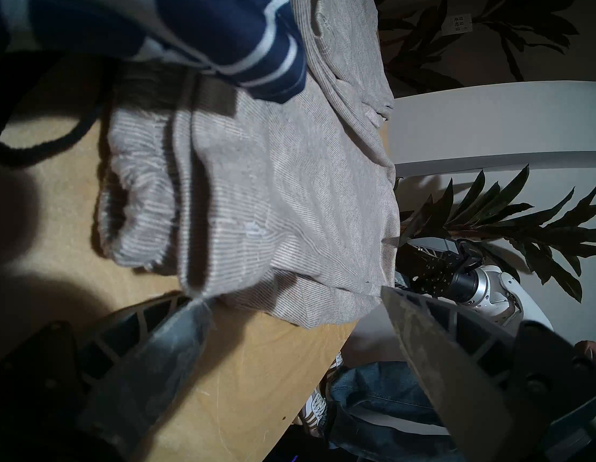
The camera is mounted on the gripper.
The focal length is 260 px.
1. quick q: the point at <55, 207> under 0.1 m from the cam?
yes
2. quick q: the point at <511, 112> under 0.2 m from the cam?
no
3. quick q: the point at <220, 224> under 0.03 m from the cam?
no
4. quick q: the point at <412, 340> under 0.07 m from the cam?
no
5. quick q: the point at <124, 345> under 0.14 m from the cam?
yes
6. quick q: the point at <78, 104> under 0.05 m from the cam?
no
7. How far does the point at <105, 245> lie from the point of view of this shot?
Approximately 0.066 m.
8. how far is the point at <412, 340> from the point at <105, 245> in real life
0.101 m
